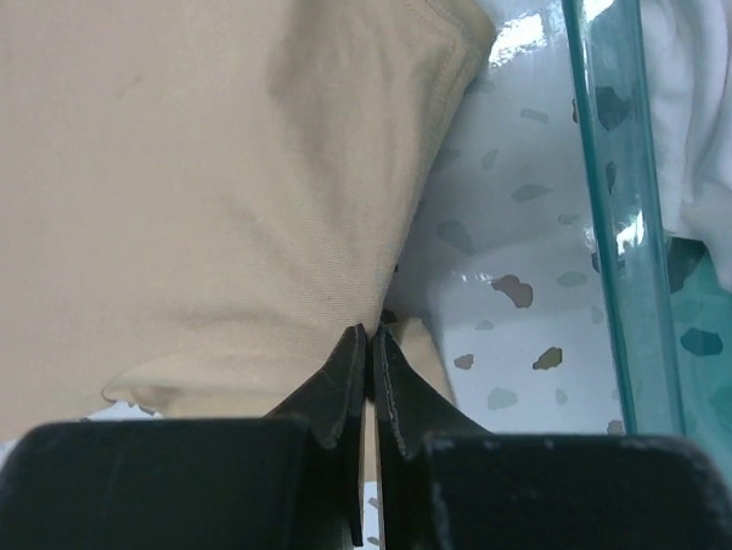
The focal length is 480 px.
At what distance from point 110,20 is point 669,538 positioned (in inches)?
11.75

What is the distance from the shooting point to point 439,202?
0.683ft

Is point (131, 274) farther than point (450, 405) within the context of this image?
Yes

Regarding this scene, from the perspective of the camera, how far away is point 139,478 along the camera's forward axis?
0.103 ft

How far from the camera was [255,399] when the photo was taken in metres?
0.25

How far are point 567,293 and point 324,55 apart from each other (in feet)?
0.49

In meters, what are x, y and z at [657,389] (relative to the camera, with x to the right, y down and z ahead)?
(0.120, 0.047, 0.193)

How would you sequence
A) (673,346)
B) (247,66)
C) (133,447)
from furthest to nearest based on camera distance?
(247,66)
(673,346)
(133,447)

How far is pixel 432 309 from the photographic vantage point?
0.739ft

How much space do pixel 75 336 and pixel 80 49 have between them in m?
0.17

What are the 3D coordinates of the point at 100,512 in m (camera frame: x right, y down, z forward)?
(-0.017, 0.015, 0.030)

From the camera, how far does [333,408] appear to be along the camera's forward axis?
0.08 metres

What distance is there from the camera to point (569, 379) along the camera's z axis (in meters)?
0.21

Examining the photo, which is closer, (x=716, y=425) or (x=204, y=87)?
(x=716, y=425)

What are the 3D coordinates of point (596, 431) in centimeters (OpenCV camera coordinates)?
(10.6, 7.2, 21.7)

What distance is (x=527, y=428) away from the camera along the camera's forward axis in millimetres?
228

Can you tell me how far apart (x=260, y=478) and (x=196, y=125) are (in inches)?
9.60

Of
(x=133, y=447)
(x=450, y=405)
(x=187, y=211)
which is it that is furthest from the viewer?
(x=187, y=211)

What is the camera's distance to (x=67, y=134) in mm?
271

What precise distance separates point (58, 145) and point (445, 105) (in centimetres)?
22.6

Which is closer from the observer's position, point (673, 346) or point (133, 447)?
point (133, 447)

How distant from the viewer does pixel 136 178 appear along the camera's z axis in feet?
0.87

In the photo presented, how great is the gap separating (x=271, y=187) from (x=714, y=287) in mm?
194
